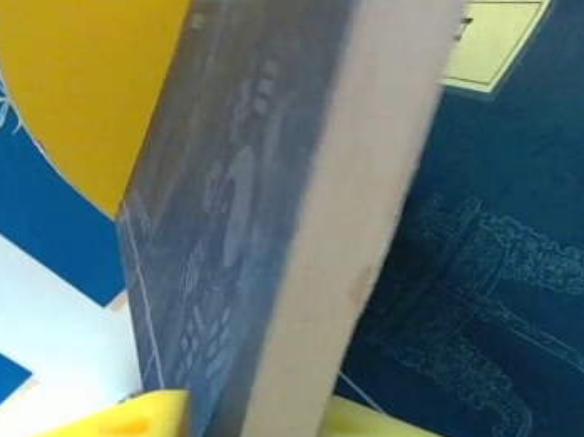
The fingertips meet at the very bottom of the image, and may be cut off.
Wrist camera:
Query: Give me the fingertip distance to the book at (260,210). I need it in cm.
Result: Around 3.5cm
